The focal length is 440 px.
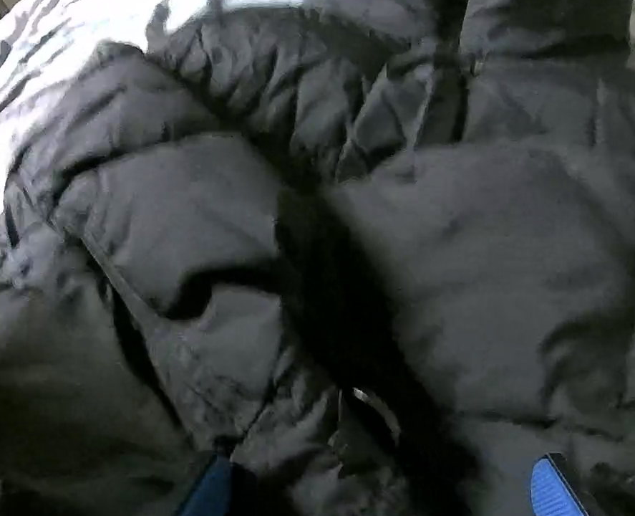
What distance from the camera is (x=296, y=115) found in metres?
0.264

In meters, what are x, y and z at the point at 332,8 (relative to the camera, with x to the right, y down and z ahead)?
(0.005, -0.203, 0.316)

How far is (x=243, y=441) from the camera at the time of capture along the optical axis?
11.5 centimetres

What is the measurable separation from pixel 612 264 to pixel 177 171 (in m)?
0.159

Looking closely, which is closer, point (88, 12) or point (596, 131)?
point (596, 131)

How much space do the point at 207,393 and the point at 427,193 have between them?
0.343 feet

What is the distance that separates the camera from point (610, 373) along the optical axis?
118 millimetres

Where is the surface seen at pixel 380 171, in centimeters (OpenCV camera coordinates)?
(2.6, -3.8, 18.8)

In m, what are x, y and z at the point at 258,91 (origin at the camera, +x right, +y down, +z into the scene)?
(-0.040, -0.108, 0.270)

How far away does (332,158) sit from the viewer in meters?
0.252

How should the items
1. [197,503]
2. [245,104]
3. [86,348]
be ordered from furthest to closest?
1. [245,104]
2. [86,348]
3. [197,503]

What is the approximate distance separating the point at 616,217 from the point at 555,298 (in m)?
0.045

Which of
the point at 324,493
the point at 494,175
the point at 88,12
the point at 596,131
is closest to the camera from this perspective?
the point at 324,493

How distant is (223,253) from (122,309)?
0.049 m

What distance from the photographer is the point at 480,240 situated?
0.145 metres

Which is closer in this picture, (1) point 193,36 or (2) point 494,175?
(2) point 494,175

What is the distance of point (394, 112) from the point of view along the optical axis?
244 millimetres

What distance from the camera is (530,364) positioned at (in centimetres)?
12.2

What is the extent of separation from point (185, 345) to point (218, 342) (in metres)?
0.013

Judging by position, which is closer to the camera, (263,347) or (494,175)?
(263,347)

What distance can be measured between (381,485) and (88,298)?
0.119 meters

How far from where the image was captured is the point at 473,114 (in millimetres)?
238

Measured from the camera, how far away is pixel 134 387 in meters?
0.128
